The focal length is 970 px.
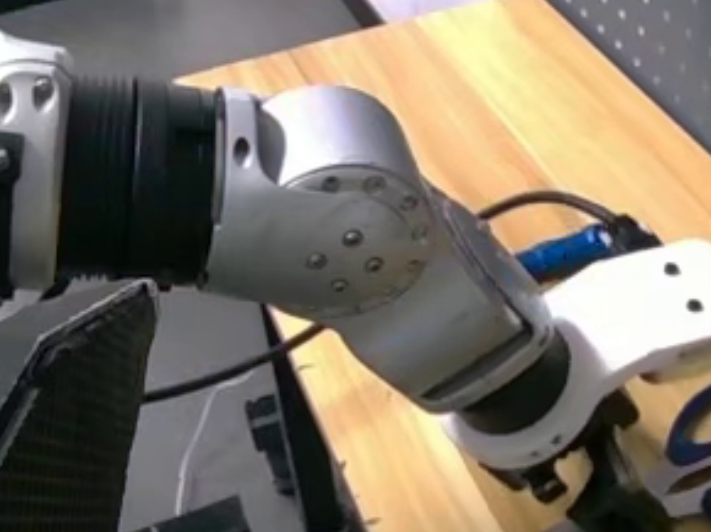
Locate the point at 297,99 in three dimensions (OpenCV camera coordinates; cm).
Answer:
(-1.6, -4.7, 27.3)

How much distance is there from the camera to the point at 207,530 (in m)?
0.991

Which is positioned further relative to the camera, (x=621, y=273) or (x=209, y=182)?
(x=621, y=273)

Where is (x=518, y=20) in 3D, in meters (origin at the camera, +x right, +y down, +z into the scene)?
(0.124, -0.185, 0.716)

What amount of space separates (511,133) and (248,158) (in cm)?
38.9

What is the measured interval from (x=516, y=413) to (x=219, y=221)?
15.8 cm

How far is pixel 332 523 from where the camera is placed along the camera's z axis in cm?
108.0

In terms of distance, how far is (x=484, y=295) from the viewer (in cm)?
31.1

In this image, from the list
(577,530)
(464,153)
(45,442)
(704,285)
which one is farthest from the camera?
(464,153)

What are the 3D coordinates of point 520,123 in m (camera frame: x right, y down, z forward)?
(0.109, -0.094, 0.625)

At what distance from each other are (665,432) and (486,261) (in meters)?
0.185

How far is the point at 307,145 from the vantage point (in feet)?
0.857

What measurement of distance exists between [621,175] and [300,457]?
0.527 m

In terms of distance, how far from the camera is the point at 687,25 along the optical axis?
597 millimetres

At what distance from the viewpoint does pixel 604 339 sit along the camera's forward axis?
356 mm

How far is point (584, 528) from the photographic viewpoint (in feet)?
1.343

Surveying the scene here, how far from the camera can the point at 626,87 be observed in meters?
0.648

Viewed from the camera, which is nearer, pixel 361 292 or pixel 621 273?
pixel 361 292

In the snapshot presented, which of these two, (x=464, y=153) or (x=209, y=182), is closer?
(x=209, y=182)

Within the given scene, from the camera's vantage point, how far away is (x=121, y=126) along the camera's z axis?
0.833 feet

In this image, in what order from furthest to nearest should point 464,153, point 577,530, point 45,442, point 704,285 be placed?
point 464,153 → point 577,530 → point 704,285 → point 45,442

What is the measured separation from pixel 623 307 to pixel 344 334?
0.376 ft
